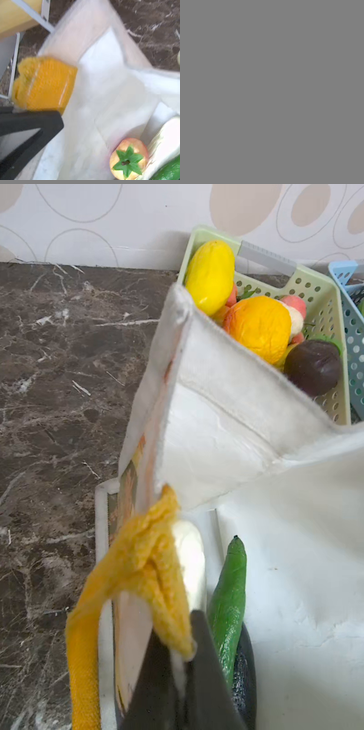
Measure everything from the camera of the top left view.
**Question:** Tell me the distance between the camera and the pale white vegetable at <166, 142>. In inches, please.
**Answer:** Around 9.2 inches.

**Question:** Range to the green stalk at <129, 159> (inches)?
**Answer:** Around 8.9 inches.

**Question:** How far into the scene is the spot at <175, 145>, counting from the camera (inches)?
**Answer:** Around 9.0 inches.

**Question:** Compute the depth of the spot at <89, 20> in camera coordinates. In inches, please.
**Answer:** Around 5.8 inches.

